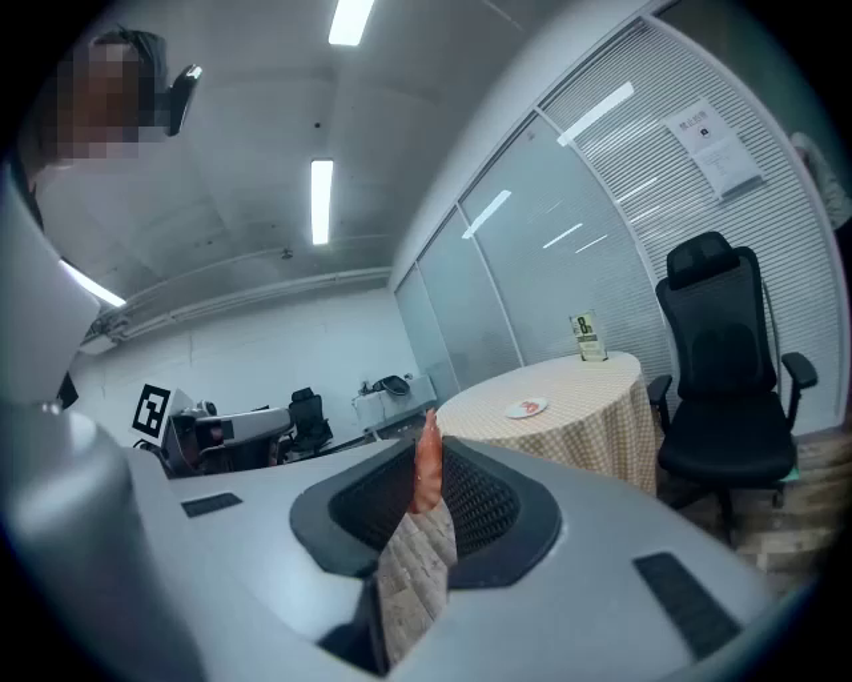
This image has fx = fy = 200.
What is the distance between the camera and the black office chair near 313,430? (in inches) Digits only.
93.6
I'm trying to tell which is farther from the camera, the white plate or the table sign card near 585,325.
table sign card
